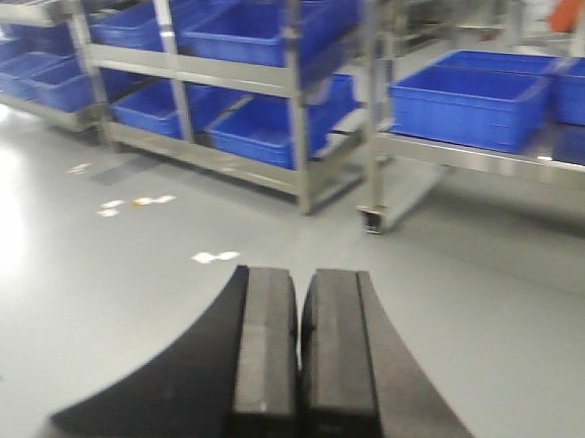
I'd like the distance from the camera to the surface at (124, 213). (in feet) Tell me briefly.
6.8 ft, roughly.
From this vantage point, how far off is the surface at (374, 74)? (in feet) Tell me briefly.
Roughly 5.1 ft from the viewpoint.
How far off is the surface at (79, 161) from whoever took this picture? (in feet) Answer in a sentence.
I'd estimate 8.5 ft.
